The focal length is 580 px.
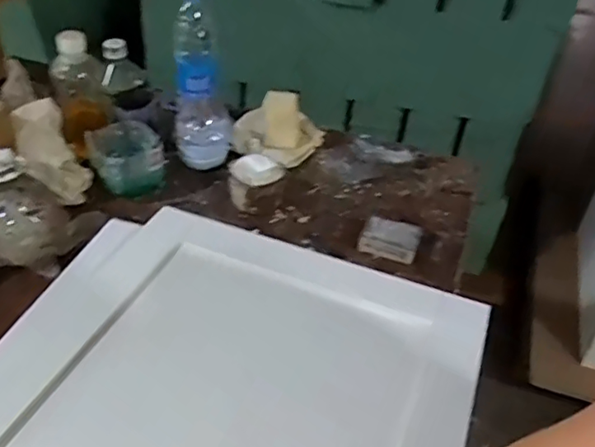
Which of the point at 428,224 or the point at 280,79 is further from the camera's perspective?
the point at 280,79

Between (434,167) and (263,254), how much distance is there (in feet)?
1.295

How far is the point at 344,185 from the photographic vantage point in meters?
0.825

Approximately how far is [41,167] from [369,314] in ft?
1.426

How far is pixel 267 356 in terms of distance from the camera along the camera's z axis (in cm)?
59.0

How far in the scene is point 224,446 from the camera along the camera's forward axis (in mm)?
599

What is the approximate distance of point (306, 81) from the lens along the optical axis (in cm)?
139.5

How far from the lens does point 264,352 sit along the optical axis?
590 mm

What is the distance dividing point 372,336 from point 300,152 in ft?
1.256

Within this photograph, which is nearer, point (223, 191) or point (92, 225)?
point (92, 225)

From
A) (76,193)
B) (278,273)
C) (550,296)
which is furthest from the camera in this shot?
(550,296)

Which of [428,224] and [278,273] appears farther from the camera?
[428,224]

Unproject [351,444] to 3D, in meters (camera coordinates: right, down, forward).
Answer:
(0.054, 0.221, 0.581)

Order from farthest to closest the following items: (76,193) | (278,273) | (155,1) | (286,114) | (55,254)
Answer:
(155,1), (286,114), (76,193), (55,254), (278,273)

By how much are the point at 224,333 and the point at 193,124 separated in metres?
0.332

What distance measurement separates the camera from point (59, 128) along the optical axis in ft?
2.454

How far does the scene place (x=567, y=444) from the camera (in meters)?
0.256

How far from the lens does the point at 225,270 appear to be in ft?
1.890

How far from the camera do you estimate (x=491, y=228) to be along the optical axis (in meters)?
1.470

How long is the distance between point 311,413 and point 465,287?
1076mm

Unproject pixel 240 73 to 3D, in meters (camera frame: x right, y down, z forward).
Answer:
(-0.143, -0.372, 1.449)

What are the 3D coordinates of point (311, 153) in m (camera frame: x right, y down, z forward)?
(0.021, -0.103, 0.865)

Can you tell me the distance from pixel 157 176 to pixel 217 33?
788 millimetres
